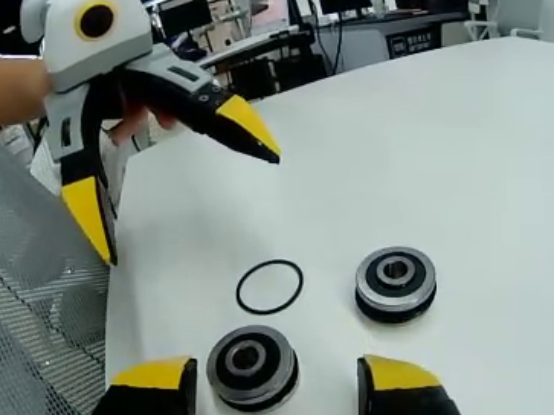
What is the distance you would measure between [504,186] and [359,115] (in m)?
0.236

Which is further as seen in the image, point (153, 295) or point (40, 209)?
point (40, 209)

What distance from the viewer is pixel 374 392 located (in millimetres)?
76

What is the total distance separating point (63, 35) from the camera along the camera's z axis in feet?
0.468

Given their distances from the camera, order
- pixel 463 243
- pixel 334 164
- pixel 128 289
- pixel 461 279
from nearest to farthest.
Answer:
pixel 461 279 < pixel 463 243 < pixel 128 289 < pixel 334 164

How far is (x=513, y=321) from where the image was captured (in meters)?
0.123

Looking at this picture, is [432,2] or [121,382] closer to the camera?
[121,382]

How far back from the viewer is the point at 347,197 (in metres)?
0.256

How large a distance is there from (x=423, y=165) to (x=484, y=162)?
58mm

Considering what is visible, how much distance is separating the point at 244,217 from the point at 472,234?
178 millimetres

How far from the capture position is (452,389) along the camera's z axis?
109 millimetres

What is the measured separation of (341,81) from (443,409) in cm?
60.4

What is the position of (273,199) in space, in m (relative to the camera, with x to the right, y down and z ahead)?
(-0.003, -0.007, 0.285)

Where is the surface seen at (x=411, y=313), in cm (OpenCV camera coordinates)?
(6.5, 5.1, 14.1)

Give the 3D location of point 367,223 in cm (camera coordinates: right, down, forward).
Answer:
(6.3, 1.1, 22.2)

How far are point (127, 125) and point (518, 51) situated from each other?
2.814ft

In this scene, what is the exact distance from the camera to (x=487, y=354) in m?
0.116

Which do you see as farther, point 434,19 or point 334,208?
point 434,19

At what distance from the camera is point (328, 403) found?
0.124 meters

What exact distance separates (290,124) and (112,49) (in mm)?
299

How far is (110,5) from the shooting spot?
15.1 cm

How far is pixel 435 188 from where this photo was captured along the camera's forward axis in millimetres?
233

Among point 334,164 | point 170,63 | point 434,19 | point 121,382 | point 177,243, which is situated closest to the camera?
point 121,382
